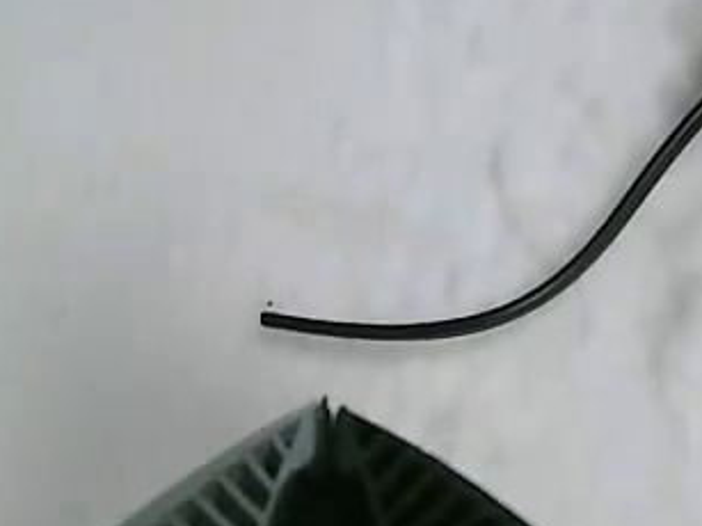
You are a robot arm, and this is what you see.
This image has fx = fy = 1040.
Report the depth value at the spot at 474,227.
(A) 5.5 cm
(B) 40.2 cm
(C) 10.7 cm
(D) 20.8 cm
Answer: (D)
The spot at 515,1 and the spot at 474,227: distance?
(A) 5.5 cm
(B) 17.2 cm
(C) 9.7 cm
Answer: (A)
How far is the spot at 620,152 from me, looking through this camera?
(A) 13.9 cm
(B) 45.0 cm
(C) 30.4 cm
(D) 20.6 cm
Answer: (D)
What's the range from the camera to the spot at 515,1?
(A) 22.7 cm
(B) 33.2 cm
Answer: (A)
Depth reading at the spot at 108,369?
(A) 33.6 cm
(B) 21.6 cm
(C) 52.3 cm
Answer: (B)
